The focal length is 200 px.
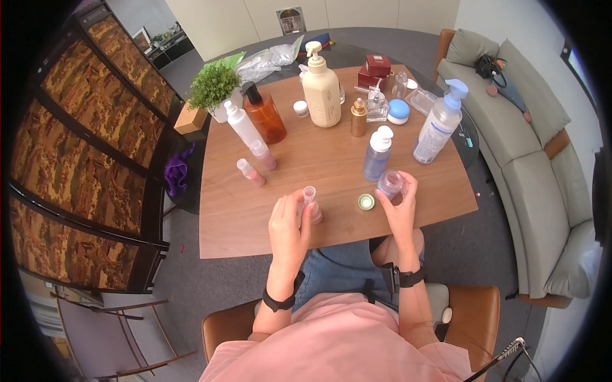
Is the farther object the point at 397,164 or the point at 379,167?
the point at 397,164

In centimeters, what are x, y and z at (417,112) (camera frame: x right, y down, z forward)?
(31.4, -24.8, 47.2)

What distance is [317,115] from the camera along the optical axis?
0.45m

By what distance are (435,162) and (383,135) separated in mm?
239

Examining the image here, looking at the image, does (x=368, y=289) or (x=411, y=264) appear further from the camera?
(x=368, y=289)

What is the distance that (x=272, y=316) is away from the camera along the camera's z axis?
32.1 centimetres

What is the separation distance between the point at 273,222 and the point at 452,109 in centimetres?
36.4

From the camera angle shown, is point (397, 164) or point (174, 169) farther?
point (174, 169)

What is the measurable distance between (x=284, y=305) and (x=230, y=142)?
0.48 meters

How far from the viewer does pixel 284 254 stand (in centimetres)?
29.8

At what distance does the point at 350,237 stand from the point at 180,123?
70.7 cm

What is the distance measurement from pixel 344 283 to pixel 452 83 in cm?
54.5

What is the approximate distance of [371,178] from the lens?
1.383ft

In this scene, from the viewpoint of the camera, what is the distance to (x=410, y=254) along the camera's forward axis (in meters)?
0.34

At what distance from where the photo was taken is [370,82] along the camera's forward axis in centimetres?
51.9

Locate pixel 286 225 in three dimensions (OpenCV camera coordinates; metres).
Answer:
(-0.034, 0.042, 0.287)

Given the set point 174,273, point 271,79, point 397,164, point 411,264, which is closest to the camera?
point 411,264

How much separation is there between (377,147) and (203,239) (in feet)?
1.56

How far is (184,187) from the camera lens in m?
0.55

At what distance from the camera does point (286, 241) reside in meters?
0.29

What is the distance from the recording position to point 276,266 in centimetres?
31.0

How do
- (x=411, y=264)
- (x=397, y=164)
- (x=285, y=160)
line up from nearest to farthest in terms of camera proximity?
(x=411, y=264)
(x=397, y=164)
(x=285, y=160)

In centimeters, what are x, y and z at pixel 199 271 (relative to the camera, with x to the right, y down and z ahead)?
(-74.7, 50.5, 110.4)
